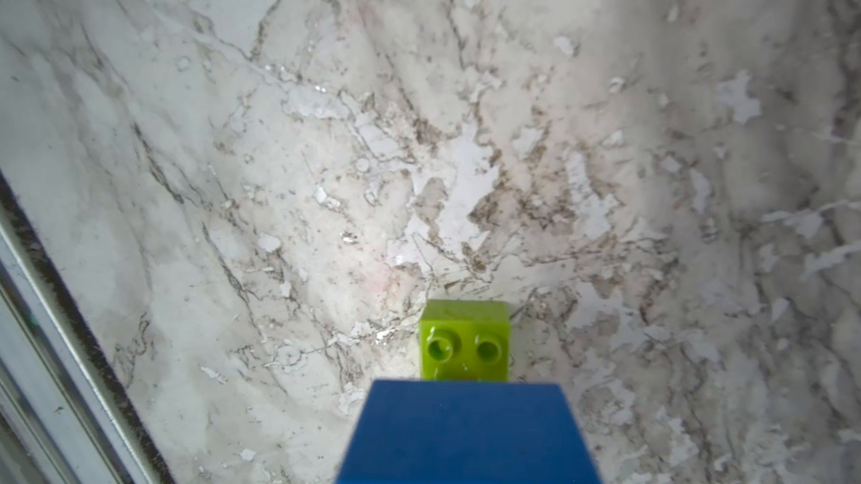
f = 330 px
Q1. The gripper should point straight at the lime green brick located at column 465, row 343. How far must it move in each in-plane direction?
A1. Right: 0.4 centimeters, up: 1.9 centimeters.

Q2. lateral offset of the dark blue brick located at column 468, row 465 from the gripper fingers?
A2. Right: 0.3 centimeters.

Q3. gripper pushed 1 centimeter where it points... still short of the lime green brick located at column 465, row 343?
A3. Yes.

